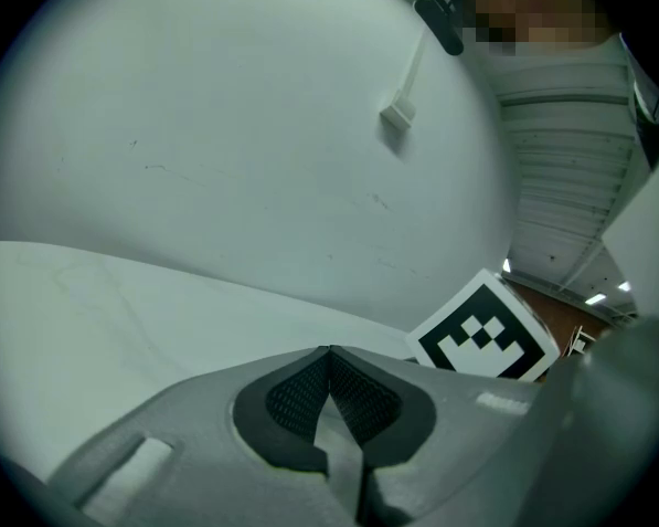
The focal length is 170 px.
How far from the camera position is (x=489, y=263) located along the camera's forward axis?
99.6cm

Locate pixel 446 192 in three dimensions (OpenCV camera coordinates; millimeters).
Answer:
(452, -278, 540)

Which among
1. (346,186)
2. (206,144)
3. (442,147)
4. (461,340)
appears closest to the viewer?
(461,340)

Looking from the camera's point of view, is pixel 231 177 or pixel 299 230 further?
pixel 299 230

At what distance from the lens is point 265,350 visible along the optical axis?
0.22 metres

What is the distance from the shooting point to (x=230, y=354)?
0.603 feet

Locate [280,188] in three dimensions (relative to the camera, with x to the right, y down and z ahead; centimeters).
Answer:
(-10.2, -15.8, 32.7)

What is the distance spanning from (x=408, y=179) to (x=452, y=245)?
0.41 meters

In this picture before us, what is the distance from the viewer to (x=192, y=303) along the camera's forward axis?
0.22 metres

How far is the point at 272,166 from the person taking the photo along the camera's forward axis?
305 mm

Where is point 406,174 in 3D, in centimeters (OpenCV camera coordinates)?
(23.1, -27.2, 44.2)

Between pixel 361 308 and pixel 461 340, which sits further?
pixel 361 308

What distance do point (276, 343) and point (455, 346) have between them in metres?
0.24

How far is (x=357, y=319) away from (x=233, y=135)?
528 mm

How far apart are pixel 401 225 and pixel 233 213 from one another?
45.5 cm

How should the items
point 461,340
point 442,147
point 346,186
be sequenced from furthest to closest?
point 442,147 > point 346,186 > point 461,340

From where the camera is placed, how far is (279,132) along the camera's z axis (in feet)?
0.94

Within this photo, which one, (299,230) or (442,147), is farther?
(442,147)

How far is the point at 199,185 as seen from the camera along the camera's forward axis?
0.26 m

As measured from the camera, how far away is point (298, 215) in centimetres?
35.9

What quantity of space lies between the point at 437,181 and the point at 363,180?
1.088 ft

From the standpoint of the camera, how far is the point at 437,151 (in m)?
0.47

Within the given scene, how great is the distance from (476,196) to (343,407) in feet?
3.40
